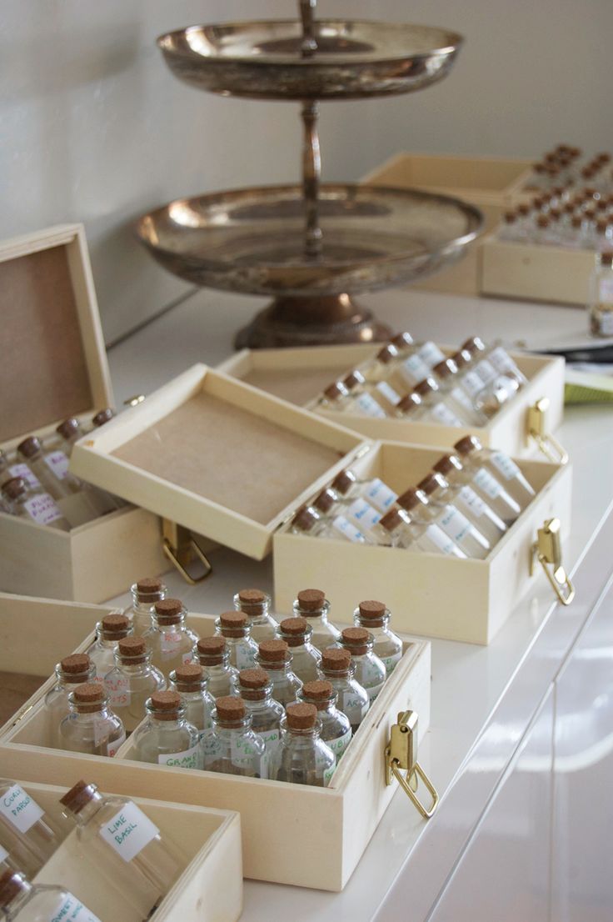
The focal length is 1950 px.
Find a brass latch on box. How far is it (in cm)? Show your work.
Location: (407, 762)
Edges: (398, 714), (425, 819)
Size in the image = sqrt((425 - 398)**2 + (819 - 714)**2) = 108 px
Physical size ~ 5.7 cm
Distance from the camera = focal length * physical size / size in the image = 1950 * 5.7 / 108 = 102.9 cm
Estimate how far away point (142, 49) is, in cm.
170.3
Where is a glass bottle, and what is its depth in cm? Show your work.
Location: (261, 711)
Edges: (252, 669), (267, 776)
Size in the image = sqrt((267 - 252)**2 + (776 - 669)**2) = 108 px
Physical size ~ 5.6 cm
Distance from the camera = focal length * physical size / size in the image = 1950 * 5.6 / 108 = 101.1 cm
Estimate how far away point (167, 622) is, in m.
1.089
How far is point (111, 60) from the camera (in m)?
1.645
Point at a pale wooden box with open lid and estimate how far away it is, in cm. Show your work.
Location: (283, 468)
Edges: (110, 424), (526, 586)
Size in the image = sqrt((526 - 110)**2 + (586 - 424)**2) = 446 px
Physical size ~ 29.4 cm
Distance from the camera = focal length * physical size / size in the image = 1950 * 29.4 / 446 = 128.5 cm
